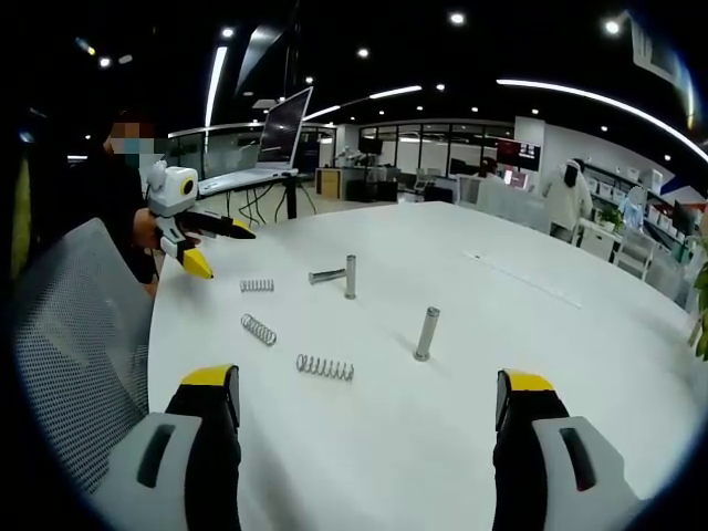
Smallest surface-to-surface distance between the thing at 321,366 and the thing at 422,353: 6 cm
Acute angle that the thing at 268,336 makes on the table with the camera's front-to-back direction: 57°
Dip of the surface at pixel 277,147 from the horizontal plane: 77°
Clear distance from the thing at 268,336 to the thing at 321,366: 4 cm
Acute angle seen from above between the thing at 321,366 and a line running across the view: 11°
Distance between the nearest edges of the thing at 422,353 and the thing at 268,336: 14 cm
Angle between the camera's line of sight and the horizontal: 25°
